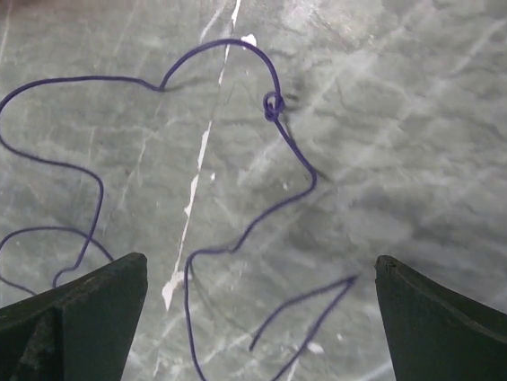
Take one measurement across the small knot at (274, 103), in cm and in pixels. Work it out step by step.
Physical size ≈ 1.2 cm
Edge pixels: (274, 92), (274, 121)
Size in the image = 121 - 92 = 29 px
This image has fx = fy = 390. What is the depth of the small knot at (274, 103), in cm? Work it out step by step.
Depth = focal length × physical size / size in the image = 390 × 1.2 / 29 = 16.1 cm
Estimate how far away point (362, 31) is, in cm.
13.8
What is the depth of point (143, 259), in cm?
14.5
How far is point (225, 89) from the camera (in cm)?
16.6
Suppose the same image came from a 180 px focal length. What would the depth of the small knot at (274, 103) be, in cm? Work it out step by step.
Depth = focal length × physical size / size in the image = 180 × 1.2 / 29 = 7.4 cm
